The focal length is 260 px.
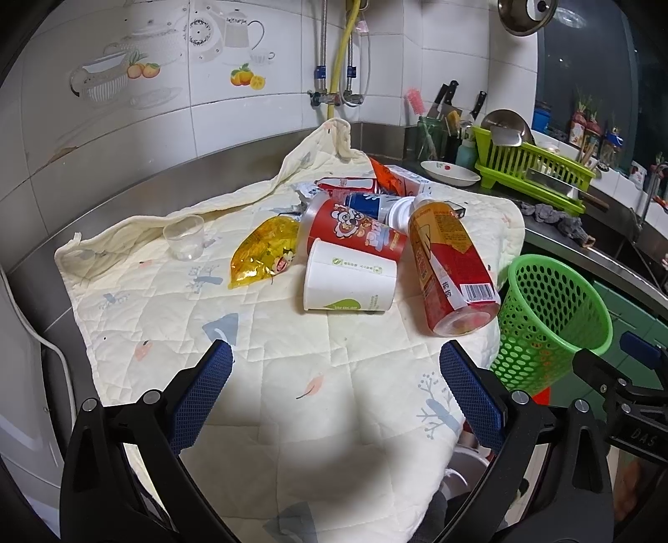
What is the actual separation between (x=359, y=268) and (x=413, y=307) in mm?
84

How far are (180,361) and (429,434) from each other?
231 millimetres

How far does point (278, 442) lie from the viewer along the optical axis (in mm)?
159

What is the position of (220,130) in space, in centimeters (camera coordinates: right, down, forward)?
(-23.7, -28.7, 43.5)

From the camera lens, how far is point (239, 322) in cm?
25.0

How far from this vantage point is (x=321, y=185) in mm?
415

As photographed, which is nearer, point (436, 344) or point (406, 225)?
point (436, 344)

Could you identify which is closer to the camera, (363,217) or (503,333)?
(363,217)

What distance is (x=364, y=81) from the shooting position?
28.78 inches

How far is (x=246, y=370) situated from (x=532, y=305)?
61.5 cm

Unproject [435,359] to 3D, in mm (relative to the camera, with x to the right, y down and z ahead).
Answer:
(94, 84, 220)

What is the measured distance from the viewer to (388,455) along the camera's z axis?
152 mm

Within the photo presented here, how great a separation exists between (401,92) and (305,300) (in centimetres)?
82.7

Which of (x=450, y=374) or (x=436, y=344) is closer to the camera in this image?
(x=450, y=374)

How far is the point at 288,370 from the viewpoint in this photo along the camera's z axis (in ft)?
0.690

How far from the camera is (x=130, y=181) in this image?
0.318m

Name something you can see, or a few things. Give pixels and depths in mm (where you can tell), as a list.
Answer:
- yellow wrapper [264, 250]: 298 mm
- white paper cup [348, 277]: 235 mm
- cream quilted cloth [259, 376]: 204 mm
- red snack tube [355, 232]: 279 mm
- green mesh basket [550, 321]
- clear plastic cup [183, 235]

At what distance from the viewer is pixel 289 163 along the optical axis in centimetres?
55.6
